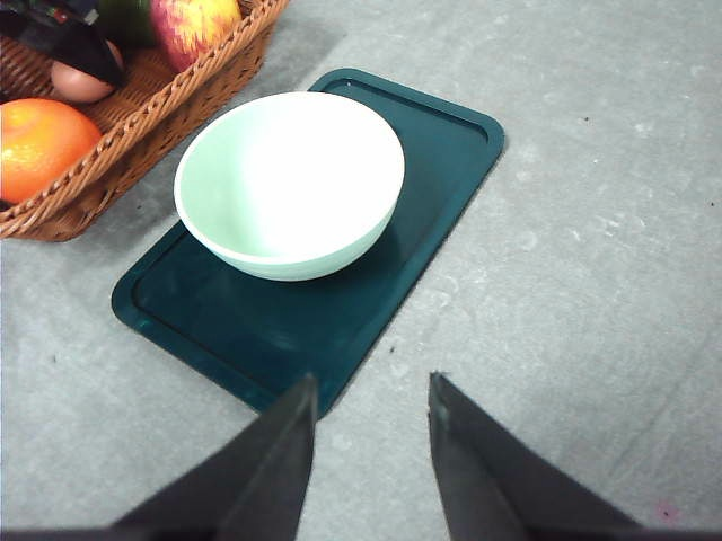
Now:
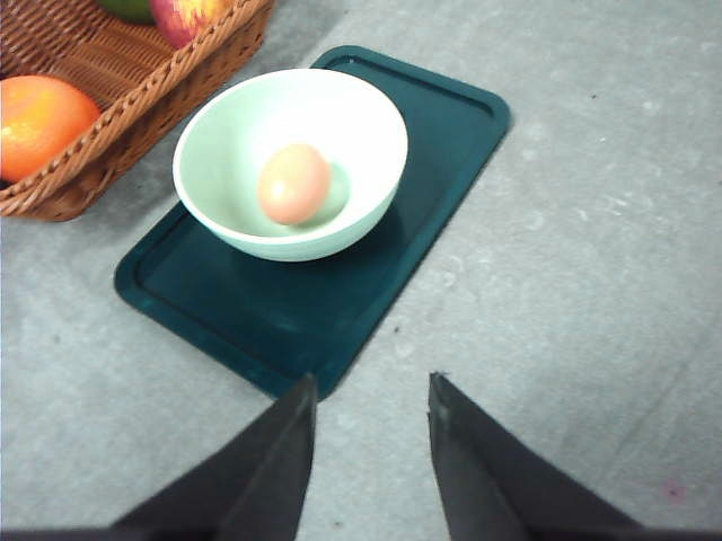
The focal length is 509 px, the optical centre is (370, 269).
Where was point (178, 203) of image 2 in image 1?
[178, 222]
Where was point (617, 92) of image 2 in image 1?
[609, 115]
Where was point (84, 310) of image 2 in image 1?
[81, 330]
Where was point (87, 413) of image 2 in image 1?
[83, 433]
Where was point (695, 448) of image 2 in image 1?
[689, 468]
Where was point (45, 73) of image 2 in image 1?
[47, 95]
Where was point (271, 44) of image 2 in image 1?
[270, 67]
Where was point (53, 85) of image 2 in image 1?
[55, 107]
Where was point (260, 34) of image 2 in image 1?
[259, 57]
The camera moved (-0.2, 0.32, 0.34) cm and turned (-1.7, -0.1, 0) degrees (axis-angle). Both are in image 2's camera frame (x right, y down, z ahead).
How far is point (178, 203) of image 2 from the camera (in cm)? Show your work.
In image 1: (178, 222)
Lens distortion: small
Corrected for the turn = (178, 222) rotated by (1.7, 0.1, 0) degrees = (178, 207)
Parallax in y = 207 - 203 = 4 px, too small to triangulate
Estimated depth ~ 35.4 cm
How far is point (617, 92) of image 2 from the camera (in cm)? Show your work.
In image 1: (609, 115)
Lens distortion: small
Corrected for the turn = (609, 115) rotated by (1.7, 0.1, 0) degrees = (612, 98)
Parallax in y = 98 - 92 = 6 px, too small to triangulate
Estimated depth ~ 38.5 cm
